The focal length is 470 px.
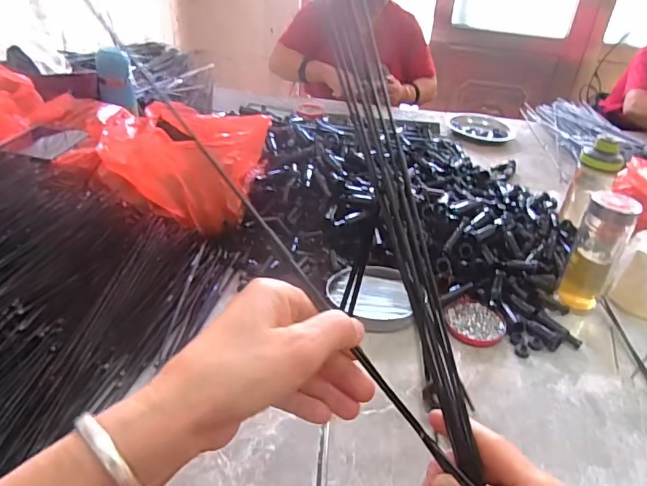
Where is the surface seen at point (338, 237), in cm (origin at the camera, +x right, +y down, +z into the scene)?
(2.4, -0.9, 72.8)

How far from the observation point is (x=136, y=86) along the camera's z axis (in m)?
1.156

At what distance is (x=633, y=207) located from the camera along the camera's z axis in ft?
1.974

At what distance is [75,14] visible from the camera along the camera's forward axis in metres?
1.129

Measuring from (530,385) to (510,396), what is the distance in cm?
3.4

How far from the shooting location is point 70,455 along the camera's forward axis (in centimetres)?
20.7

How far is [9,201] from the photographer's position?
621mm

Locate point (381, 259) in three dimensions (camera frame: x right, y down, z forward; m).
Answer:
(0.088, 0.024, 0.703)

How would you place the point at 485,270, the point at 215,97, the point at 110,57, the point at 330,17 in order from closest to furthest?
the point at 485,270 → the point at 110,57 → the point at 215,97 → the point at 330,17

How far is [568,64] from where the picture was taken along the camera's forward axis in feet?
6.272

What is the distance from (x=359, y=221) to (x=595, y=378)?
388 millimetres

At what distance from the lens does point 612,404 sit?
0.536 m

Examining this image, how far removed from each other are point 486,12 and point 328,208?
158.9cm

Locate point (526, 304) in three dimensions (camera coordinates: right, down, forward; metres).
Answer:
(0.290, 0.087, 0.653)

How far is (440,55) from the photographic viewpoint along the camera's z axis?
1990 mm

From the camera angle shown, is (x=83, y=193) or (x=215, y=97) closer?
(x=83, y=193)

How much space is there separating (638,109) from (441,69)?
2.958ft

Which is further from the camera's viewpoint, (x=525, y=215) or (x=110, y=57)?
(x=110, y=57)

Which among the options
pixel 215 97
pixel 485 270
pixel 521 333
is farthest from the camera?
pixel 215 97

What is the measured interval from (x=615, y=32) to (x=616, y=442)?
1.937m

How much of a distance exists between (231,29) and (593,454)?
187.6cm

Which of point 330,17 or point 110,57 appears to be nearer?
point 110,57

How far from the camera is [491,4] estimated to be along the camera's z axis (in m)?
1.880
